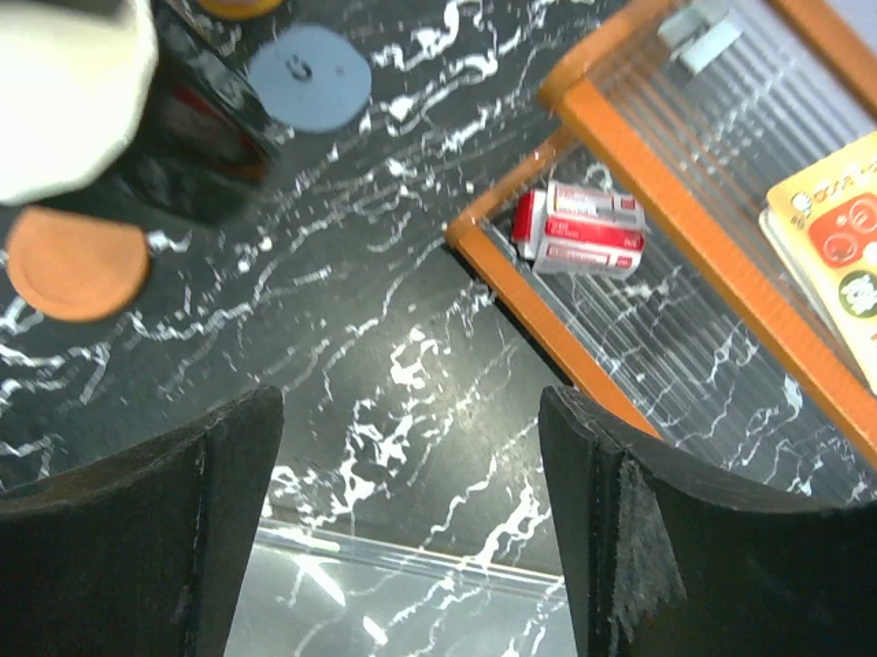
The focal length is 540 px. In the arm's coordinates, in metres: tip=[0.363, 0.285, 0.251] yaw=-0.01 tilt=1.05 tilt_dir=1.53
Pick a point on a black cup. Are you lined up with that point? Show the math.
Black cup: pixel (67, 97)
Going straight down, the gripper lands at: (399, 414)
Offset right in the picture ≈ -0.094 m
Offset up in the picture ≈ 0.078 m
Picture right, in the arm's axes = (cos(yaw), sin(yaw)) = (cos(-0.01), sin(-0.01)) = (1.000, -0.010)
Picture up, in the arm's axes = (-sin(yaw), cos(yaw)) = (0.010, 1.000)
Move = offset right * picture right + offset up * picture up = -0.094 * (1.000, -0.010) + 0.078 * (0.010, 1.000) = (-0.093, 0.079) m
New position = tip + move = (0.363, 0.285) + (-0.093, 0.079) = (0.270, 0.364) m
Distance to move = sqrt((-0.093)^2 + 0.079^2) = 0.122 m
Lined up (within 0.02 m)? 0.122 >= 0.02, so no
